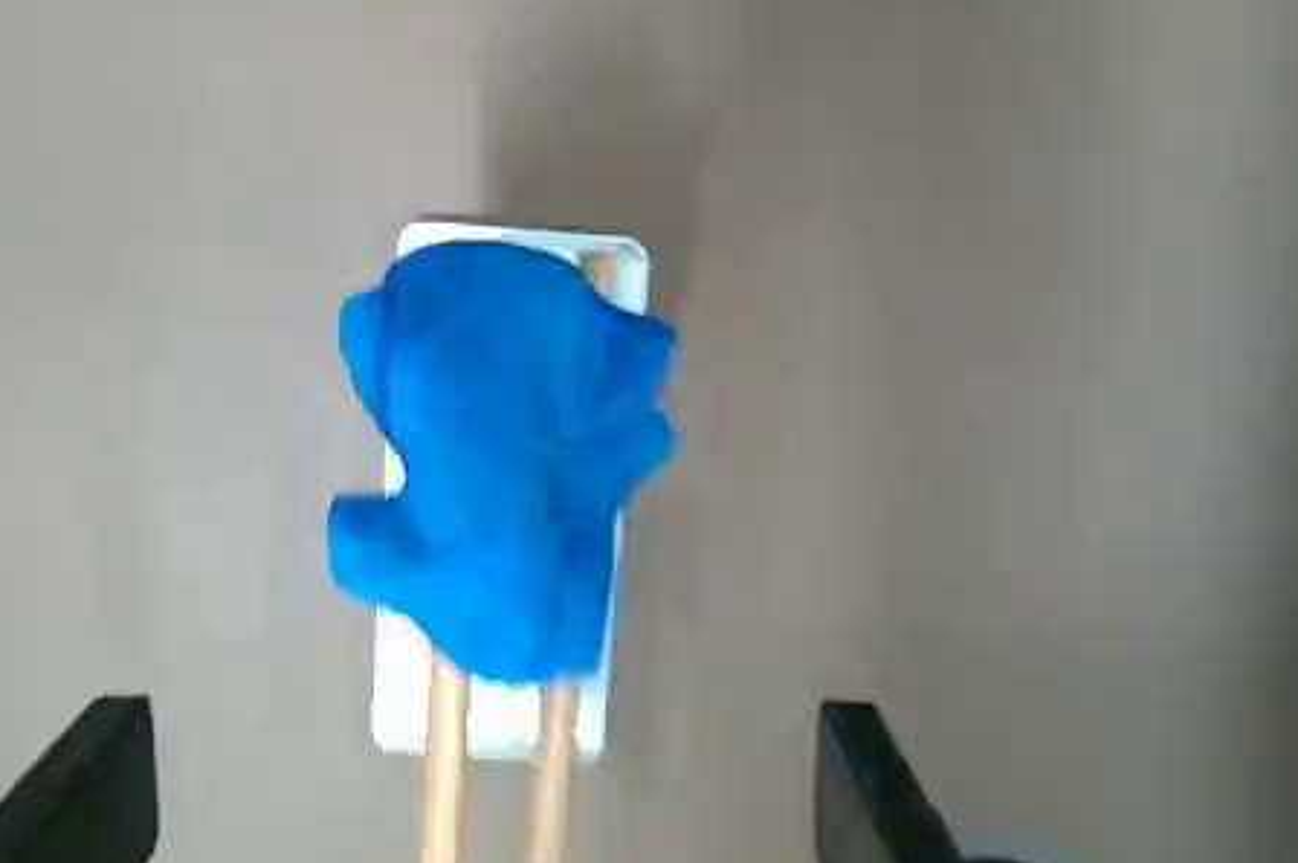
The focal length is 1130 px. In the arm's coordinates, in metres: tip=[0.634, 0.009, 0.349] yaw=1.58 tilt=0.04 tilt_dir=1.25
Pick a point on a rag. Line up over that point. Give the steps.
Rag: pixel (499, 441)
Where the gripper would land: (514, 449)
Error right in the picture ~ -0.004 m
Error up in the picture ~ 0.002 m
Picture right, in the arm's axes = (cos(yaw), sin(yaw)) = (cos(1.58), sin(1.58)) = (-0.009, 1.000)
Picture up, in the arm's axes = (-sin(yaw), cos(yaw)) = (-1.000, -0.009)
Move = error right * picture right + error up * picture up = -0.004 * (-0.009, 1.000) + 0.002 * (-1.000, -0.009) = (-0.002, -0.004) m
Target = tip + move = (0.634, 0.009) + (-0.002, -0.004) = (0.632, 0.005) m
Distance to move = sqrt((-0.002)**2 + (-0.004)**2) = 0.004 m
Already lined up (within 0.02 m)? 0.004 < 0.02, so yes
